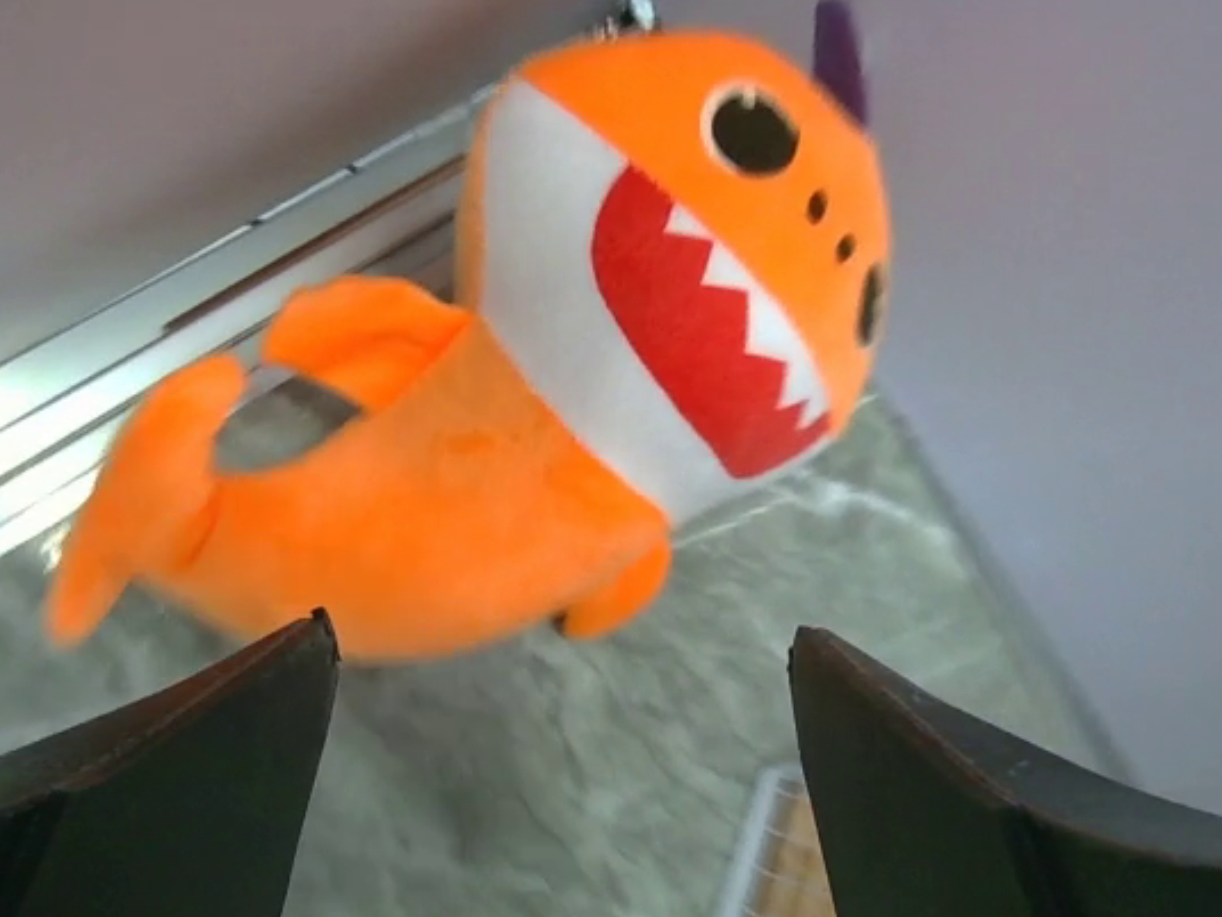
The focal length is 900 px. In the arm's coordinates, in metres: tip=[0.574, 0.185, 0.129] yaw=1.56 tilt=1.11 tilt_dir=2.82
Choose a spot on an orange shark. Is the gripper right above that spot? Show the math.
Orange shark: pixel (657, 336)
Where the gripper would land: (425, 647)
Offset right in the picture ≈ 0.031 m
Offset up in the picture ≈ 0.065 m
Picture right, in the arm's axes = (cos(yaw), sin(yaw)) = (cos(1.56), sin(1.56)) = (0.011, 1.000)
Picture up, in the arm's axes = (-sin(yaw), cos(yaw)) = (-1.000, 0.011)
Move = offset right * picture right + offset up * picture up = 0.031 * (0.011, 1.000) + 0.065 * (-1.000, 0.011) = (-0.065, 0.032) m
Goal = tip + move = (0.574, 0.185) + (-0.065, 0.032) = (0.509, 0.217) m
Distance to move = sqrt((-0.065)^2 + 0.032^2) = 0.072 m
Lined up (within 0.02 m)? 0.072 >= 0.02, so no
